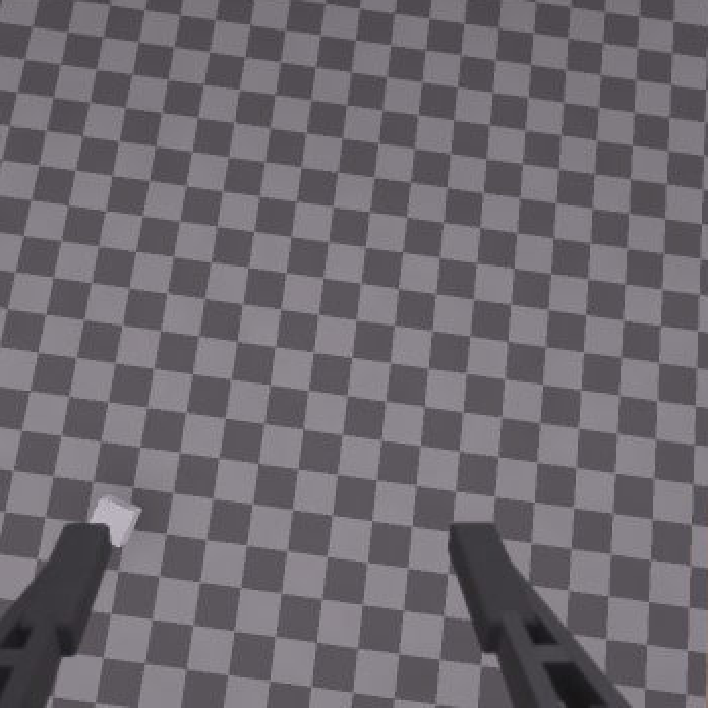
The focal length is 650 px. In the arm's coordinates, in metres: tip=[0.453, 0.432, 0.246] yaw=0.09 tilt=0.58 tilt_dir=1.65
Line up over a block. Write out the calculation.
Block: at (116, 517)
Going straight down, the gripper lands at: (275, 479)
Error right in the image ≈ -0.086 m
Error up in the image ≈ -0.019 m
Image right, in the arm's axes = (cos(yaw), sin(yaw)) = (cos(0.09), sin(0.09)) = (0.996, 0.090)
Image up, in the arm's axes = (-sin(yaw), cos(yaw)) = (-0.090, 0.996)
Move = error right * image right + error up * image up = -0.086 * (0.996, 0.090) + (-0.019) * (-0.090, 0.996) = (-0.084, -0.027) m
New position = tip + move = (0.453, 0.432) + (-0.084, -0.027) = (0.369, 0.405) m
Length of the move = sqrt((-0.084)^2 + (-0.027)^2) = 0.088 m
Lined up before moving (within 0.02 m)? 0.088 >= 0.02, so no
